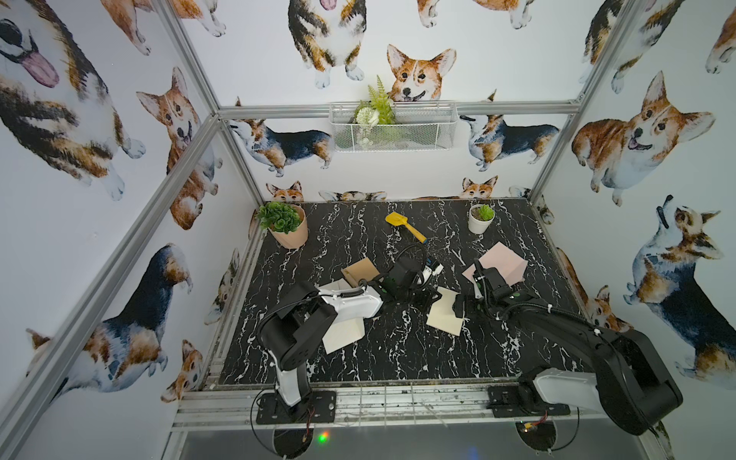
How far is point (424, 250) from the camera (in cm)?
107.6
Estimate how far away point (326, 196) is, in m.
1.257
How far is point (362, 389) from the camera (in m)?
0.783
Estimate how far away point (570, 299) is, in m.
0.956
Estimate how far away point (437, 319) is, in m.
0.906
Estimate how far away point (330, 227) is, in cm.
115.7
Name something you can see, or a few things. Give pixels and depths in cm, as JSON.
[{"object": "yellow toy shovel", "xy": [396, 219], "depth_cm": 115.6}, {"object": "green plant in terracotta pot", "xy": [288, 224], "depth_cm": 96.2}, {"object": "small plant in white pot", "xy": [480, 216], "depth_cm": 106.0}, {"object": "aluminium front rail", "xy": [359, 406], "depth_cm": 76.3}]
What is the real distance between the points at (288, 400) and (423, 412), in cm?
35.2
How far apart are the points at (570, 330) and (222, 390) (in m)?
0.884
